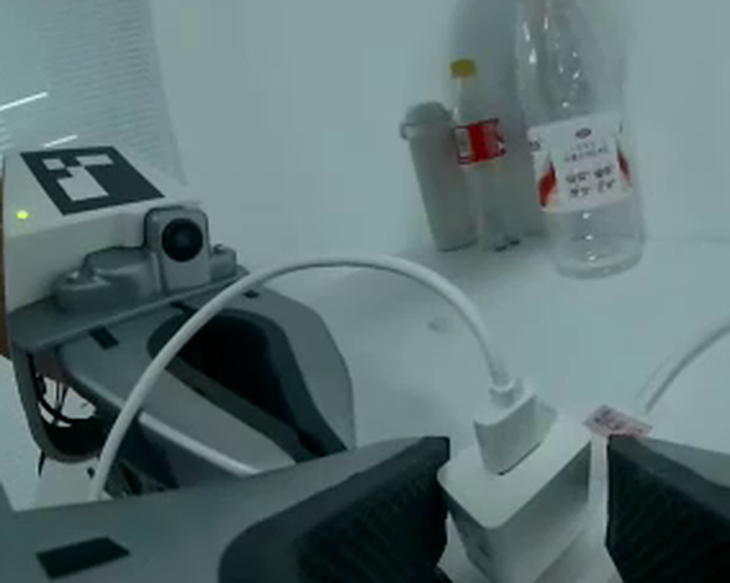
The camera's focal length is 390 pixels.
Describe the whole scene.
A white charger with a white cable plugged in sits between the two dark jaws of a gripper over a white surface. On the left is another grey and white device with a small camera and a black-and-white square marker on top. Two clear plastic bottles and a pale cup or tumbler stand near the white wall at the back.
How far into the scene is the surface at [219, 19], counting from the camera? No need to be exact. Say it as you would aloud.
Ninety-nine centimetres
camera to the surface at [636, 88] distance pls
No need to be exact. Say it as you would aloud.
Twenty-nine centimetres
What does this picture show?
It shows a gripper's dark jaws around a white charger with a cable plugged into it, with bottles and another robotic device in the background.
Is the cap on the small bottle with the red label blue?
No, that bottle's cap is yellow.
In this picture, how far from the camera is the white charger located at [525, 520]? No need to be exact. Say it as you would aloud.
Eight centimetres
